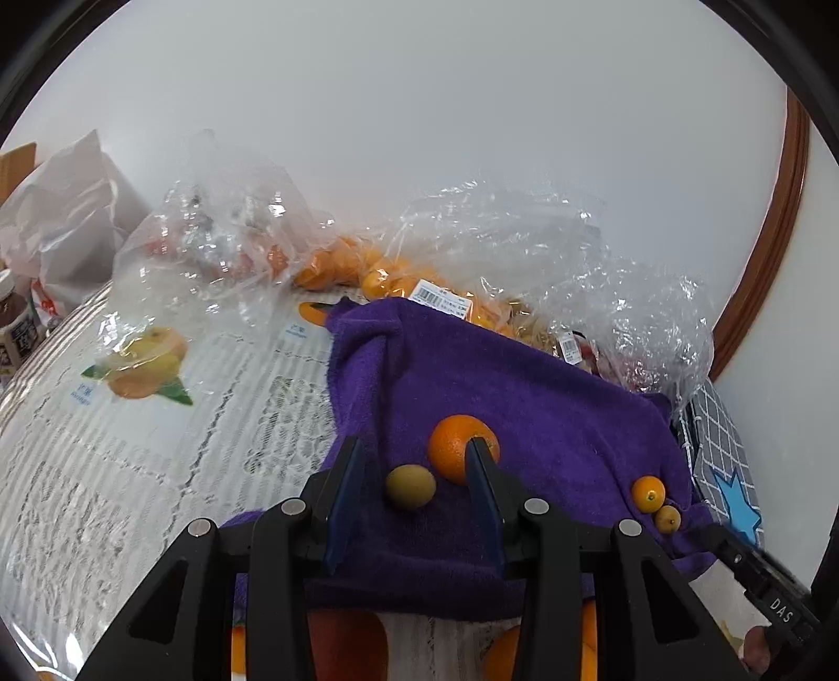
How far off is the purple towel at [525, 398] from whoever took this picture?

27.5 centimetres from the camera.

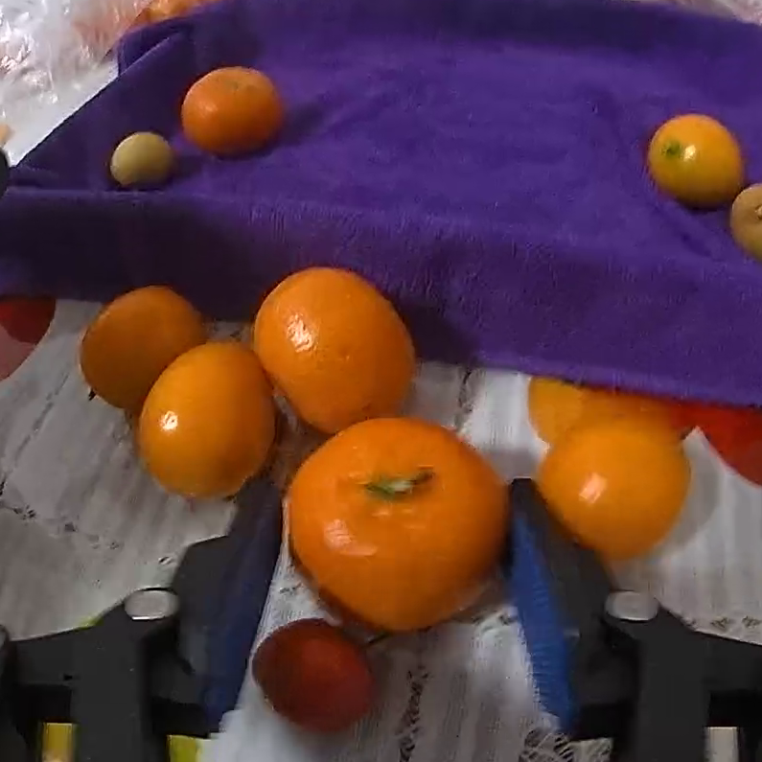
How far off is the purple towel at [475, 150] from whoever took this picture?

21.5 centimetres from the camera.

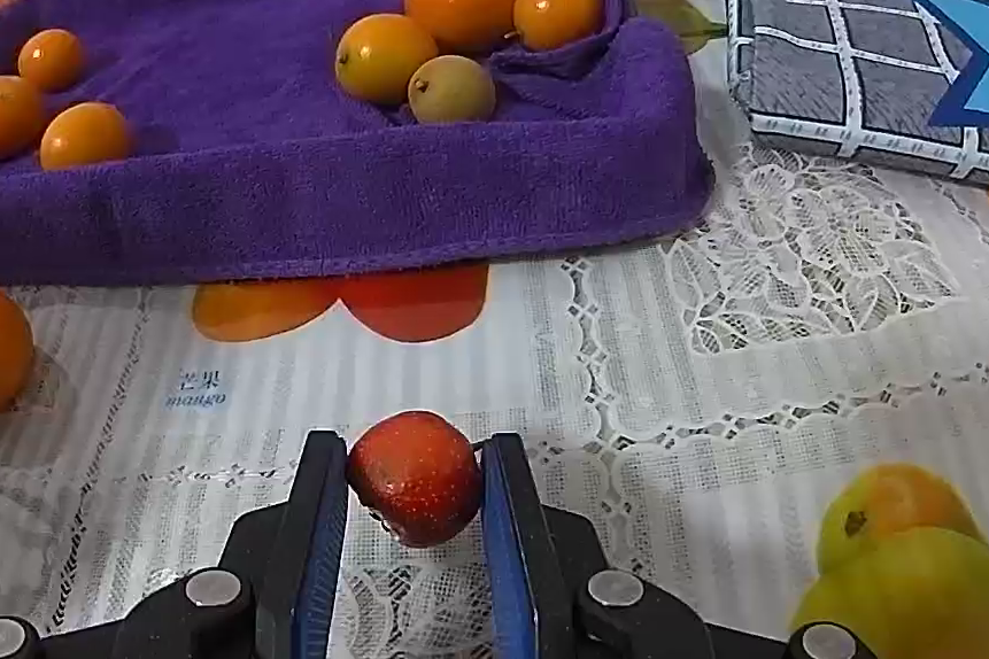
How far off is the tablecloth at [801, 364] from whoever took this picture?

14.5 centimetres from the camera.

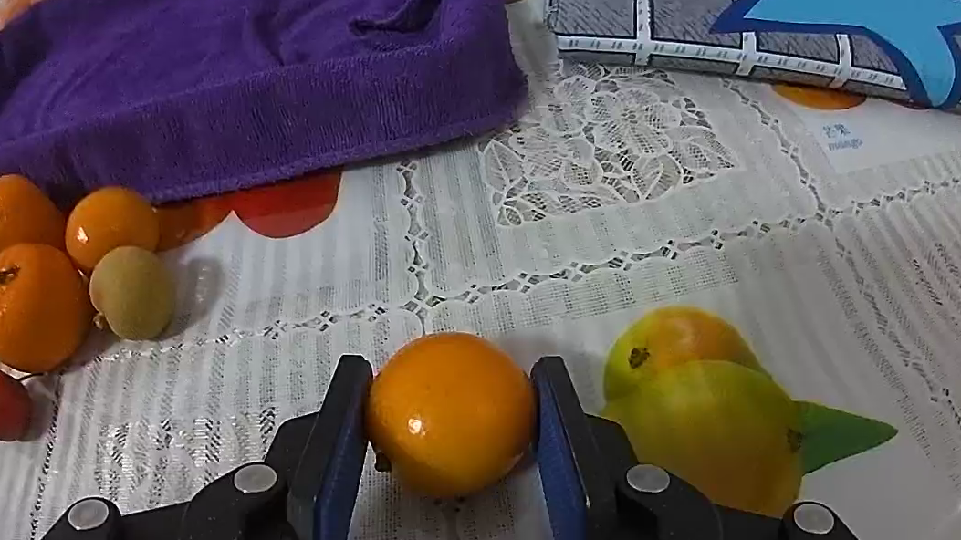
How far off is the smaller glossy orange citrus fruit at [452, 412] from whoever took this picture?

9.5 centimetres from the camera.

